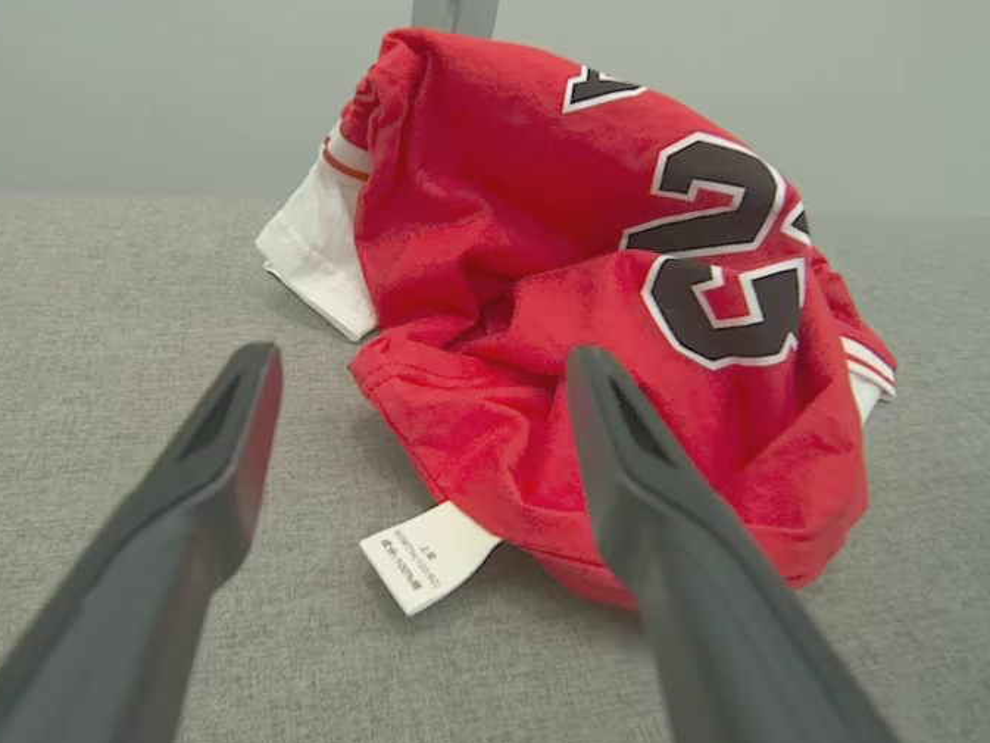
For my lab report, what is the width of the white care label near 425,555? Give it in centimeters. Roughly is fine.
Close to 2 centimeters.
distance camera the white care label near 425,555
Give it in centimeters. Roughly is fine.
The camera is 20 centimeters from the white care label near 425,555.
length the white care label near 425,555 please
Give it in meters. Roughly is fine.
It measures roughly 0.03 meters.
